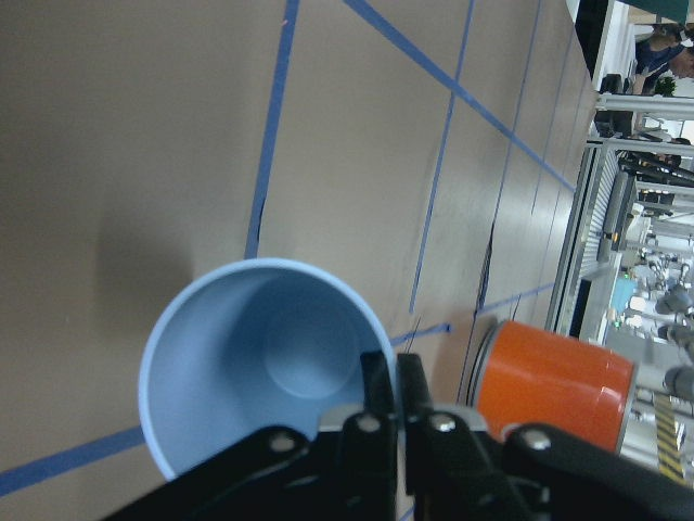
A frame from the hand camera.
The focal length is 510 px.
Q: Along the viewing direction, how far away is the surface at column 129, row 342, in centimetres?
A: 22.2 cm
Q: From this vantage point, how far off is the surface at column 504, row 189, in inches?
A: 27.1 in
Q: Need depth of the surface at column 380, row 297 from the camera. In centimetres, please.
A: 42.8 cm
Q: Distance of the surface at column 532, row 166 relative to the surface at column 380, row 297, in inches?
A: 19.2 in
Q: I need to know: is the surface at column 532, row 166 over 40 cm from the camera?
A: yes
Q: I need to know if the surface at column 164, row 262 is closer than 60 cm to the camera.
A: yes
